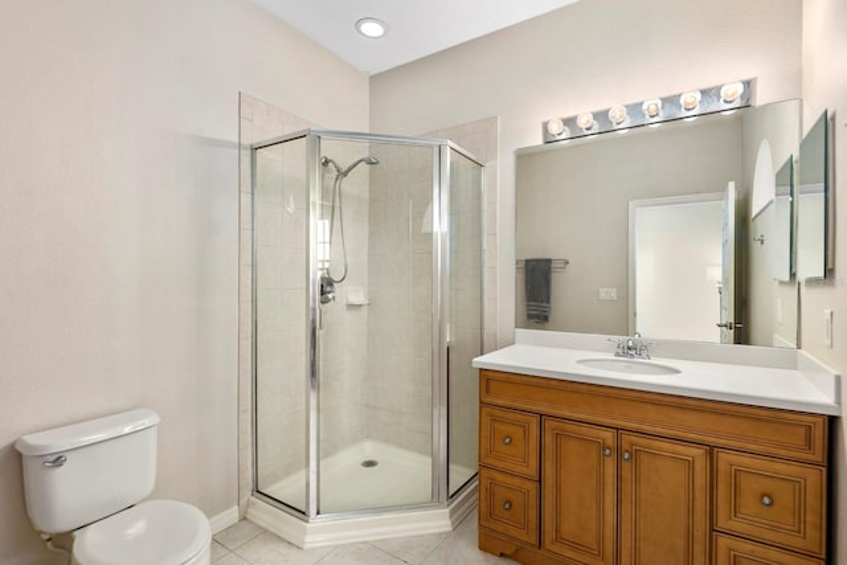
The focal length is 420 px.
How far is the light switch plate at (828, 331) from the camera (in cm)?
136.0
